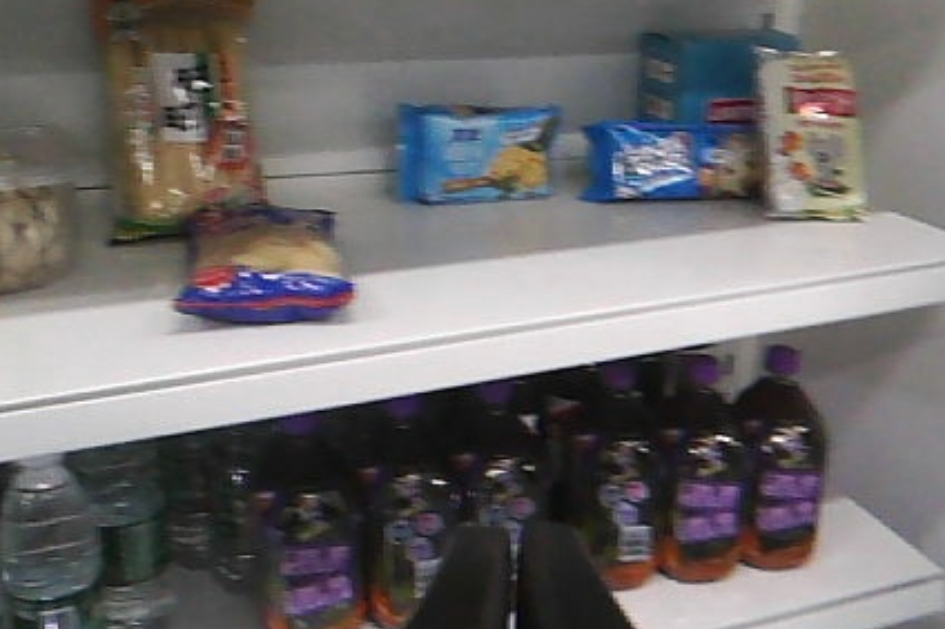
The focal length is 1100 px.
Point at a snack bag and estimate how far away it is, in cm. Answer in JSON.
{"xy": [183, 143], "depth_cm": 87.5}
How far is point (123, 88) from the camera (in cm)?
87.1
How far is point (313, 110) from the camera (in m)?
0.998
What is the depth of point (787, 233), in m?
0.950
